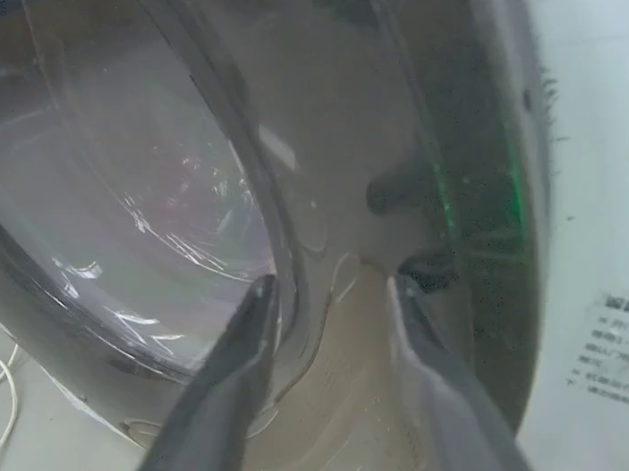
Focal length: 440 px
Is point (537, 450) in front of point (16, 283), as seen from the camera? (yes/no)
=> yes
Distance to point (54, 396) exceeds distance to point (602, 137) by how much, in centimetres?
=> It's 60.6 cm farther away.
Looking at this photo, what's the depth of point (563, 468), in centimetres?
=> 18.1 cm.
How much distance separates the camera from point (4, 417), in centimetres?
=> Close to 69.0 cm.
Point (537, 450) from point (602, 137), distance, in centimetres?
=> Just about 14.4 cm.
